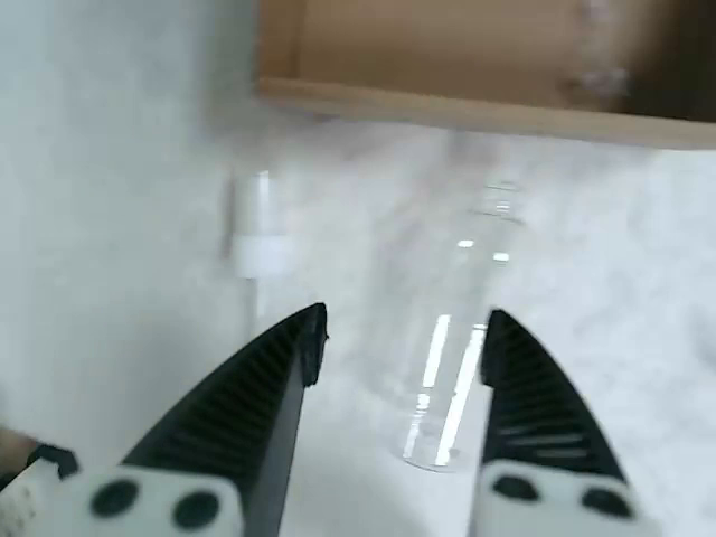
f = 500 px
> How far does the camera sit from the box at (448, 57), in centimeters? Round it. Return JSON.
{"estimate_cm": 20}
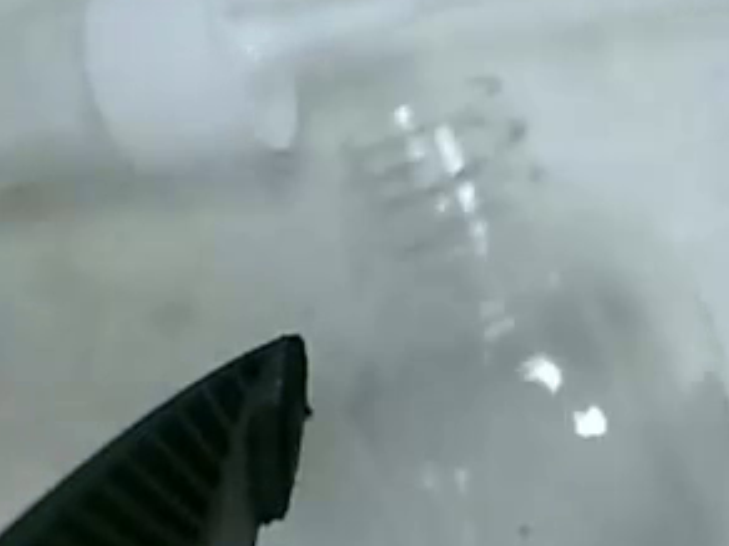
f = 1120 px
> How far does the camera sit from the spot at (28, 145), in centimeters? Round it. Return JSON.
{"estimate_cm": 15}
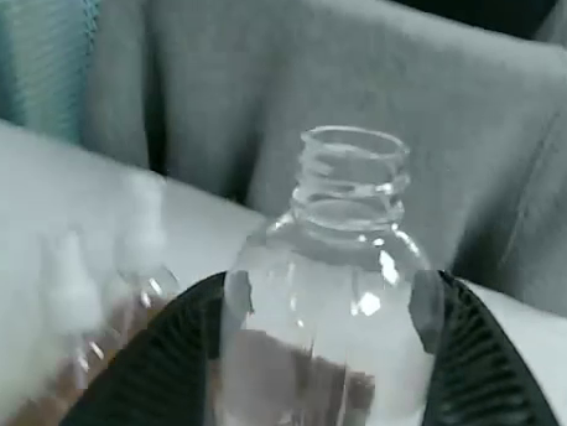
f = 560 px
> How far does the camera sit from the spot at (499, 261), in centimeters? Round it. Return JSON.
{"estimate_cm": 47}
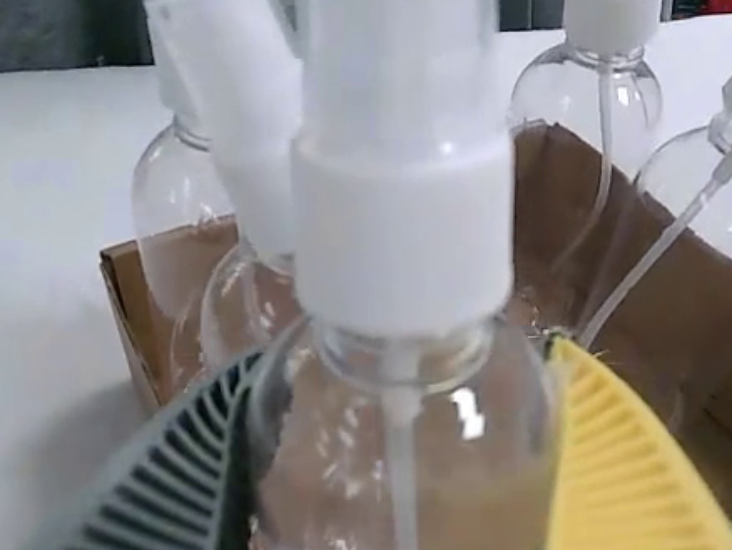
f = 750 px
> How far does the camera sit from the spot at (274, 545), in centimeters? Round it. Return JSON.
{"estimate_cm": 10}
